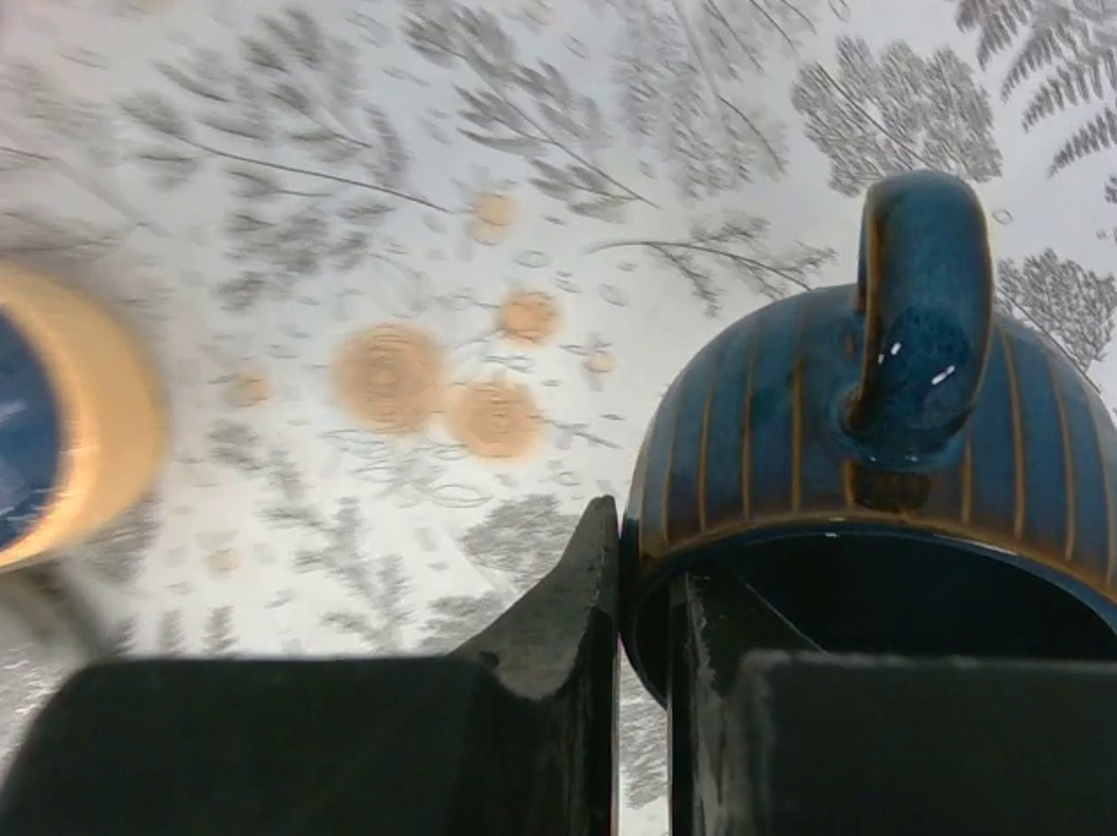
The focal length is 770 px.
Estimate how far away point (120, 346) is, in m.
0.264
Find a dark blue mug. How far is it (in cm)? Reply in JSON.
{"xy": [884, 466], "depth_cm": 9.9}
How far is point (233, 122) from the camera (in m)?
0.263
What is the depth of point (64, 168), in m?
0.266
